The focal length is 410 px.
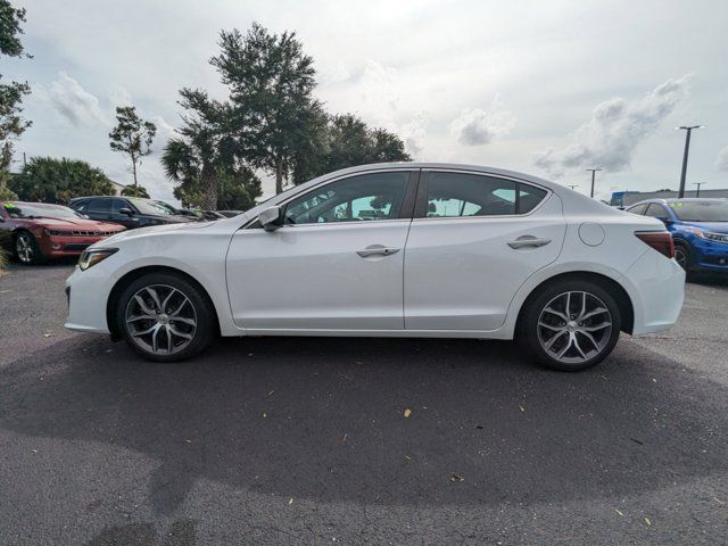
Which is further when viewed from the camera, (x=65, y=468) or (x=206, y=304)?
(x=206, y=304)

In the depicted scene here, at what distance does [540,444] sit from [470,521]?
0.77 meters

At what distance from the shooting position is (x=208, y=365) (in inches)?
129

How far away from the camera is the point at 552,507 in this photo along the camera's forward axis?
182cm

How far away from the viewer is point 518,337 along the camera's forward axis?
3223 mm

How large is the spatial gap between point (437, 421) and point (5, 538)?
2.09 m

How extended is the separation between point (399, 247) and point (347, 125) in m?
37.3

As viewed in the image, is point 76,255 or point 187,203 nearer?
point 76,255

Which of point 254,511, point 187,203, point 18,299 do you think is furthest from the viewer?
point 187,203

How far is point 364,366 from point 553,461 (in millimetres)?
1535

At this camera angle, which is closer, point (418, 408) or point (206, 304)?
point (418, 408)

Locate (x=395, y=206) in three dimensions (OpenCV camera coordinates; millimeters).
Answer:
(245, -522, 3189)

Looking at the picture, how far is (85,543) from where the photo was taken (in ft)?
5.30

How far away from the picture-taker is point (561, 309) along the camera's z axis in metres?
3.12

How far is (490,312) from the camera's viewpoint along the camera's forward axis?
3078 millimetres

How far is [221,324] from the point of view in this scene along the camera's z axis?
322cm

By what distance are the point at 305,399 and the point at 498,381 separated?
1.43m

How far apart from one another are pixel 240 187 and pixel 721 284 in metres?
36.7

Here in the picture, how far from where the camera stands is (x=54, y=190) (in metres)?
38.6

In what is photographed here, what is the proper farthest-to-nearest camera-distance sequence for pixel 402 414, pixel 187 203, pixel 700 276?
1. pixel 187 203
2. pixel 700 276
3. pixel 402 414

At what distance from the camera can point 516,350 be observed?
3.63 metres

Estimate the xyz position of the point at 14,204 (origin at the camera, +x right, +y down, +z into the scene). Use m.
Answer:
(-7.81, -1.54, 9.08)

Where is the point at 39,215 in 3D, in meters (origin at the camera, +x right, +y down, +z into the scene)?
(-7.02, -1.24, 8.79)
